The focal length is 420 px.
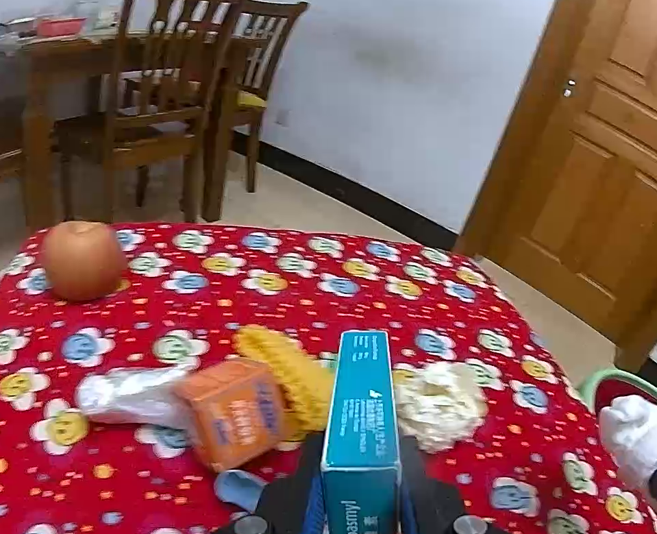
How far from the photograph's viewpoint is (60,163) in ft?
4.190

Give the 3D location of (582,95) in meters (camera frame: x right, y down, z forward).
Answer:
(1.047, -0.789, 1.469)

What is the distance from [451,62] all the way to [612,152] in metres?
0.779

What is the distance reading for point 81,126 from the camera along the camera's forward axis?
1146mm

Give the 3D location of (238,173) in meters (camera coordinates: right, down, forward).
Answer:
(-0.474, -0.496, 2.151)

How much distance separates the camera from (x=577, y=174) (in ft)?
5.203

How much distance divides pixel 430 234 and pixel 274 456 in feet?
5.695

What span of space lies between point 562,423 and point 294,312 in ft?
0.835

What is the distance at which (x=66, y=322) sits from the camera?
0.288 metres

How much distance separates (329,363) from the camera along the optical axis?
0.292m

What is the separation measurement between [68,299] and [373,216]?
179.3cm

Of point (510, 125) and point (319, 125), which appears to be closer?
point (510, 125)

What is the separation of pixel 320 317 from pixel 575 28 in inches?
68.40

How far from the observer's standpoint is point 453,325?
401 millimetres

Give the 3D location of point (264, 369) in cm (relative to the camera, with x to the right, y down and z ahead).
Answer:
(-3.4, 5.3, 21.6)

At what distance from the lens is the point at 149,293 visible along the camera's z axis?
1.121 feet

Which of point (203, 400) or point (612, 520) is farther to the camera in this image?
point (612, 520)

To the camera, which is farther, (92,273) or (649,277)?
(649,277)

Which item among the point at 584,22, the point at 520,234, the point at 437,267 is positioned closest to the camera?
the point at 437,267

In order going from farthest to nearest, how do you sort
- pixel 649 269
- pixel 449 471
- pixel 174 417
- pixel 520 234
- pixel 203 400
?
pixel 520 234, pixel 649 269, pixel 449 471, pixel 174 417, pixel 203 400

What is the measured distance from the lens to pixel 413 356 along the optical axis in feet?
1.126

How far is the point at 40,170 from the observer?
948 mm

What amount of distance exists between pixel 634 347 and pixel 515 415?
5.162 ft
